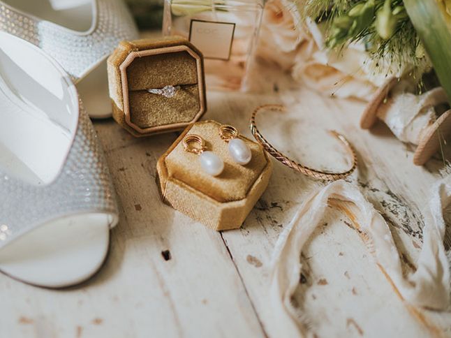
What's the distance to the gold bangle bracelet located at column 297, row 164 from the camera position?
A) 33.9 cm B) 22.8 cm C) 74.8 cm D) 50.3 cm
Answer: D)
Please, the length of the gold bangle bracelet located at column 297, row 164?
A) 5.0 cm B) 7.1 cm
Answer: B)
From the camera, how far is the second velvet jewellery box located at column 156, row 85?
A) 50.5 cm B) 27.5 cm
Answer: A)
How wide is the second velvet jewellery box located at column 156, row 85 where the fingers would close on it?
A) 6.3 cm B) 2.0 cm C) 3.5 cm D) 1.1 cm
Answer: A)
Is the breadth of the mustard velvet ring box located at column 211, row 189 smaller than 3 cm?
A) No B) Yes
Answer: A)
